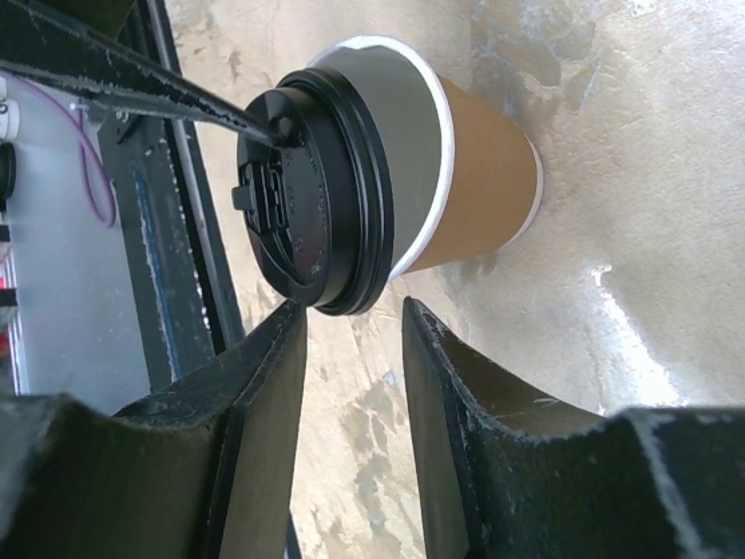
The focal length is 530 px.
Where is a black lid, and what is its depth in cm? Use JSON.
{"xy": [314, 201], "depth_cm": 16.6}
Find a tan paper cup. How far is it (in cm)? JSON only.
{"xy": [467, 170], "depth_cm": 16.5}
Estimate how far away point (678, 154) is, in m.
0.191
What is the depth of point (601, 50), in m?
0.210
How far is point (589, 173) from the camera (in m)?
0.213
